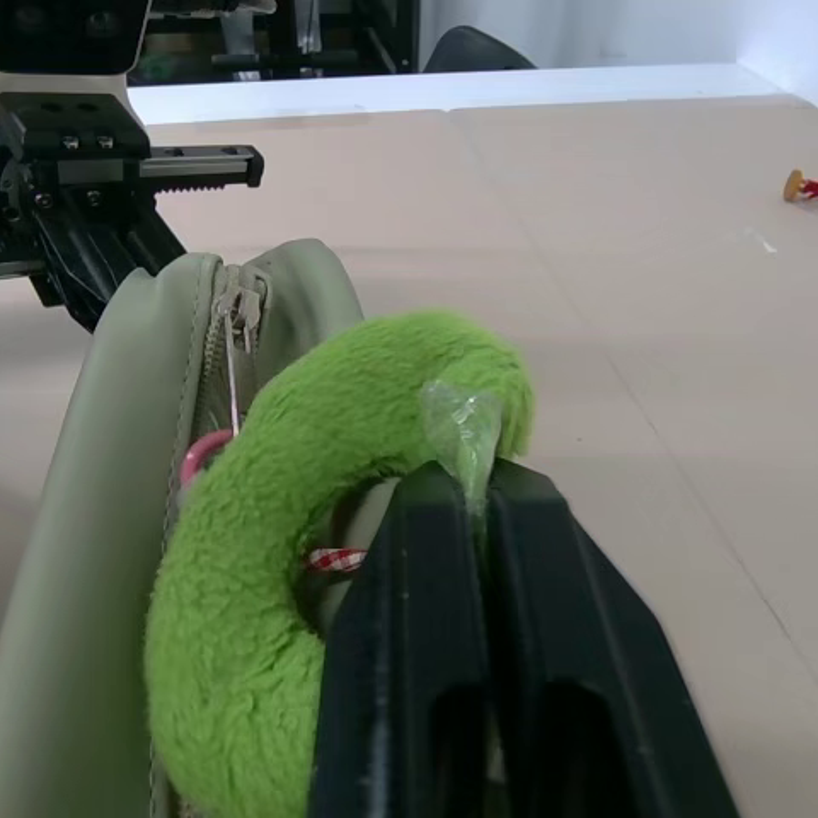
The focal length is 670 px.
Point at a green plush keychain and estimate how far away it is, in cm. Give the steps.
Pixel: (232, 660)
Edge pixels: (171, 777), (449, 316)
Size in pixels = √((449 − 171)² + (777 − 316)²) = 538 px
Actual size ≈ 7.3 cm
Distance from the camera = focal length × actual size / size in pixels = 670 × 7.3 / 538 = 9.1 cm
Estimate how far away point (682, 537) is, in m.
0.290
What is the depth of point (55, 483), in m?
0.108
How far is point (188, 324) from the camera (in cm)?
13.1
